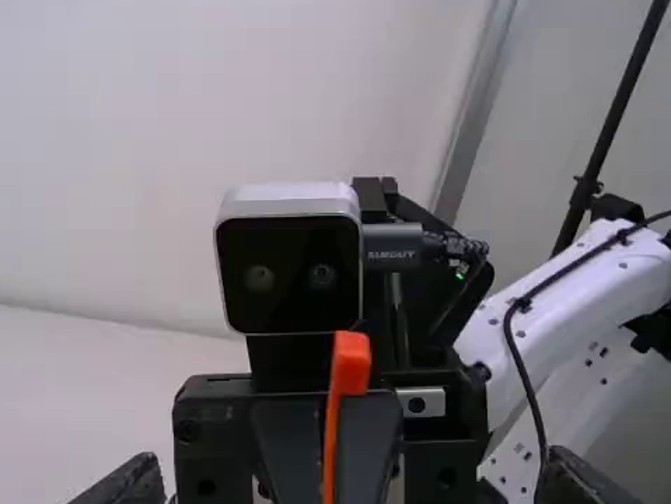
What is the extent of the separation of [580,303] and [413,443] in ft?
0.737

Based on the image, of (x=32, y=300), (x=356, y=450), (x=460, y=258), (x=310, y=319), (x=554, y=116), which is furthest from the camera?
(x=32, y=300)

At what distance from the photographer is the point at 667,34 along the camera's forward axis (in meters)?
0.844

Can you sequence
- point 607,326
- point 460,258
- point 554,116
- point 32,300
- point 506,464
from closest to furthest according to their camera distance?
point 460,258 → point 607,326 → point 506,464 → point 554,116 → point 32,300

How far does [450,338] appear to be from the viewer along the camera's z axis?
28.2 centimetres

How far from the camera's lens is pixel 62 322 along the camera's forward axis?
0.916m

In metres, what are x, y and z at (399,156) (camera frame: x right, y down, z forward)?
(0.106, -0.156, 0.901)

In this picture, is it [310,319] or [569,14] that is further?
[569,14]

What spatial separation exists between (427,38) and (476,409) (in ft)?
2.489

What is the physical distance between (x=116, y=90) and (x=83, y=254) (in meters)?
0.275

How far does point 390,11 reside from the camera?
0.821 metres

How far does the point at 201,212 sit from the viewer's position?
90.5cm

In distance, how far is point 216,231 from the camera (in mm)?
162

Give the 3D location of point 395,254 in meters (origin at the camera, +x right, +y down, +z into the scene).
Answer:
(0.019, 0.001, 0.176)

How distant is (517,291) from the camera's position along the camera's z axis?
1.214 feet

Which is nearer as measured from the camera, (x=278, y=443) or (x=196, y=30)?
(x=278, y=443)

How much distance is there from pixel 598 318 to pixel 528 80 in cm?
58.2

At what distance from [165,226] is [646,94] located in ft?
2.655

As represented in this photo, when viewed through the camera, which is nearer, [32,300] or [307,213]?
[307,213]

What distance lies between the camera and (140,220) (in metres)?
0.901

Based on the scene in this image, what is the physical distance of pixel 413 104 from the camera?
873mm

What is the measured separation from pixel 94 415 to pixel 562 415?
1.945ft

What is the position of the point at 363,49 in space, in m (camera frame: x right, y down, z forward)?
(0.043, -0.304, 0.837)
